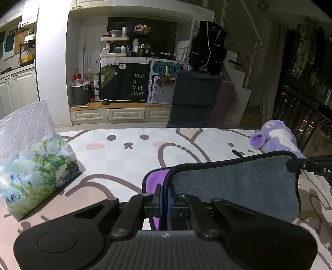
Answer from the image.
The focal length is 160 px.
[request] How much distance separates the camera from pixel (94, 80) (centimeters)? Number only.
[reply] 174.4
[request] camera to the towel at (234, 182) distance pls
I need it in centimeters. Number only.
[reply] 19.0
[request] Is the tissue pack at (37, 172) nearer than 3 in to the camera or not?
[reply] nope
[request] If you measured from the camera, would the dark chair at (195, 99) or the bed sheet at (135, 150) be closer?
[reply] bed sheet
